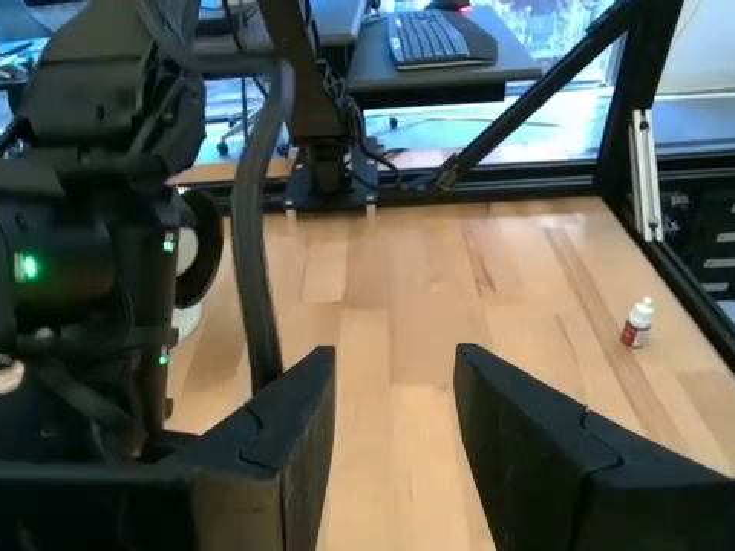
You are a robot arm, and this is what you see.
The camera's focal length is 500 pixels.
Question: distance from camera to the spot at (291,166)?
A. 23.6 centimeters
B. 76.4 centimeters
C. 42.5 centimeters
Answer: B.

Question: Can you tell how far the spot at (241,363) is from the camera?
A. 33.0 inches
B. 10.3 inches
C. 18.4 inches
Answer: C.

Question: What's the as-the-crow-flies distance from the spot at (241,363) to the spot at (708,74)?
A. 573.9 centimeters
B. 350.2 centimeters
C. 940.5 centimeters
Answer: B.

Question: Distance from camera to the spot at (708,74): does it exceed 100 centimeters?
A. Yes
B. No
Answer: A.

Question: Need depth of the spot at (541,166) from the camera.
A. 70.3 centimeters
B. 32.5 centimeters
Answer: A.

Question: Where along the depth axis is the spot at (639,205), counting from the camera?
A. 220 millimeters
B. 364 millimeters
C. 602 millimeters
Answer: C.

